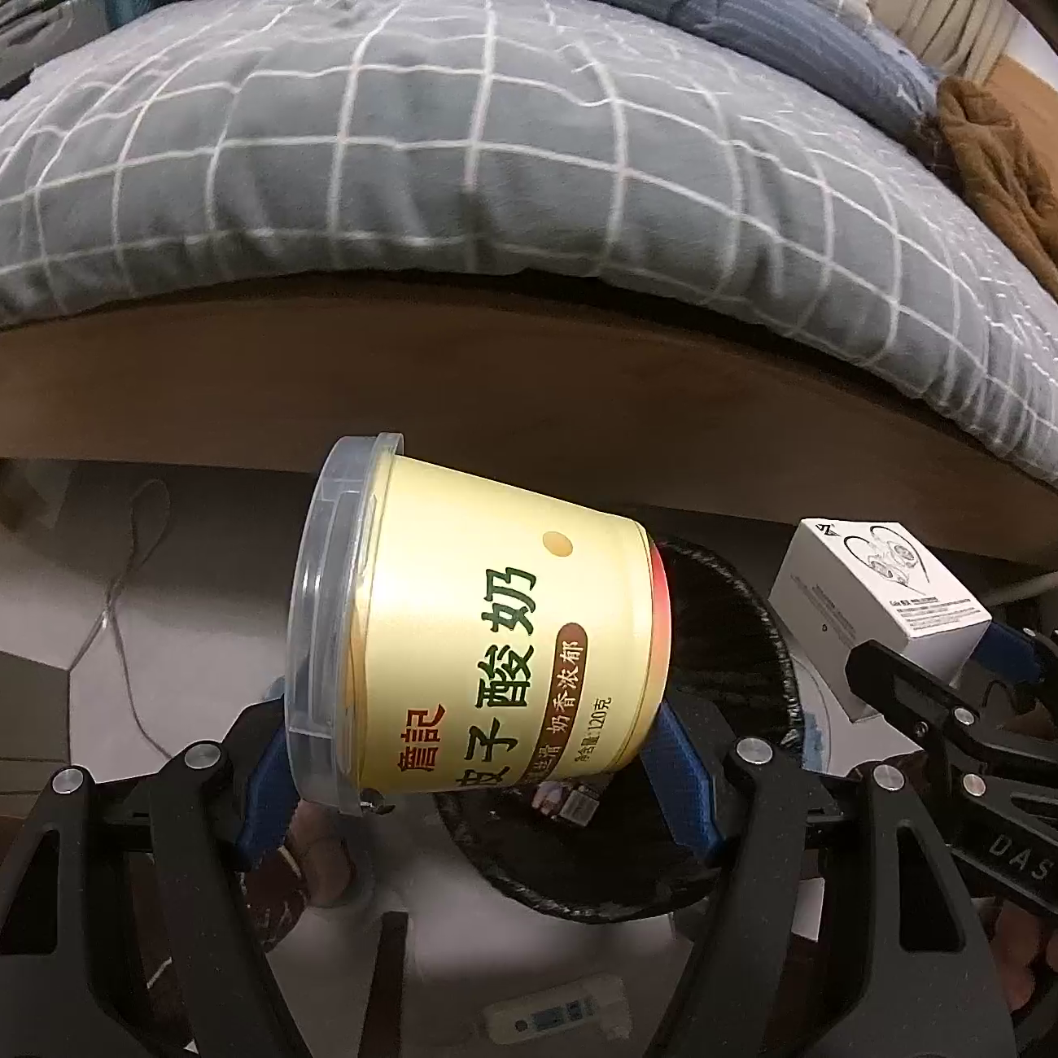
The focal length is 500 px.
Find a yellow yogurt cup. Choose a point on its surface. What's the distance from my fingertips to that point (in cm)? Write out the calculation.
Where the fingertips would meet: at (474, 665), depth ≈ 13.1 cm
Yellow yogurt cup: at (480, 636), depth ≈ 8.0 cm
Ahead = object depth - fingertip depth = 8.0 - 13.1 = -5.1 cm
Right of the fingertips ≈ 0.1 cm
Down from the fingertips ≈ -1.8 cm
Total distance = √(ahead² + right² + down²) = √((-5.1)² + 0.1² + (-1.8)²) = 5.4 cm
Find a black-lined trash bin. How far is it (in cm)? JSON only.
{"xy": [724, 651], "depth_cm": 37.4}
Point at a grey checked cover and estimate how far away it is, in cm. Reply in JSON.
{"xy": [439, 164], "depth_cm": 13.1}
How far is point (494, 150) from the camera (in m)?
0.127
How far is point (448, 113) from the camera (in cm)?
12.3
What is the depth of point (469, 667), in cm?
7.9
